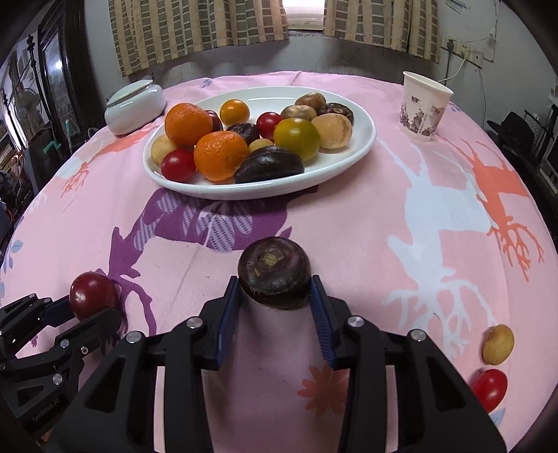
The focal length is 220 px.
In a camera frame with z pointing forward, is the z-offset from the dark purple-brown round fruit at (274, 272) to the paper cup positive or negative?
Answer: positive
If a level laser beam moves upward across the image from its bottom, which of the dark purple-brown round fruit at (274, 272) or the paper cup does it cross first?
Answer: the dark purple-brown round fruit
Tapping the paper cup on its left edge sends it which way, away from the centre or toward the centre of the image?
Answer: away from the centre
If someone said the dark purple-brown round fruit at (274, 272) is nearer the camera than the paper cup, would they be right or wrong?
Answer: right
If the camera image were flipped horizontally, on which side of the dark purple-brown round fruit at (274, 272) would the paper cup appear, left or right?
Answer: left
